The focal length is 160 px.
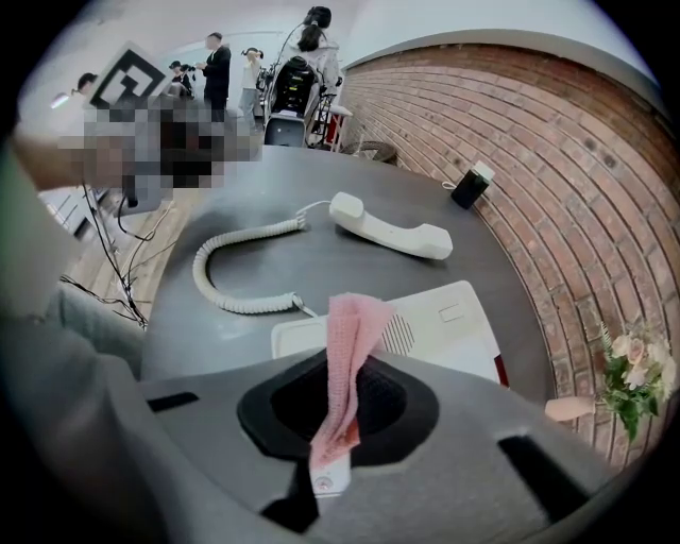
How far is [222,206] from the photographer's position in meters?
0.220

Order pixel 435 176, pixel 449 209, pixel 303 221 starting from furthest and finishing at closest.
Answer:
pixel 435 176 → pixel 449 209 → pixel 303 221

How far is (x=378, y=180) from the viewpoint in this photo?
1.253ft

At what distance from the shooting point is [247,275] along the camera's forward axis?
6.76 inches

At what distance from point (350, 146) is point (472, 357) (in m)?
1.471

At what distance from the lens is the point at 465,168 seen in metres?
0.503

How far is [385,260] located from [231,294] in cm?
20.8

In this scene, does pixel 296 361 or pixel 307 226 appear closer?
pixel 296 361

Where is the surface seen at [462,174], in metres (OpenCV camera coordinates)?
(0.508, -0.394, 0.523)

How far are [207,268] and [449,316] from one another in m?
0.276

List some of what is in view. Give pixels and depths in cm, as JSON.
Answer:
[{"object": "cloth", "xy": [347, 345], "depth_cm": 8.5}]

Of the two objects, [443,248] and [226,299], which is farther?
[443,248]

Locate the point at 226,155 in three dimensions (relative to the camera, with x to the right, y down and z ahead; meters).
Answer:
(-0.127, -0.123, 0.131)

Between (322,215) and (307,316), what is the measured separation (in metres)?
0.167

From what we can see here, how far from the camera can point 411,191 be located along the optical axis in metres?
0.395

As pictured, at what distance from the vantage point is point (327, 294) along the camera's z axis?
7.28 inches

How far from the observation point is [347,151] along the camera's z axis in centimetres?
114.5

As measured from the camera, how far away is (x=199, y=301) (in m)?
0.140
